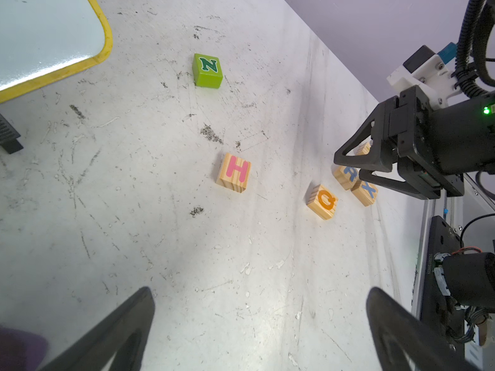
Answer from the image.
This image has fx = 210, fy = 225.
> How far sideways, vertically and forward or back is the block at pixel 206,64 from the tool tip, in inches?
2.6 inches to the left, 3.5 inches up and 8.4 inches forward from the fingertips.
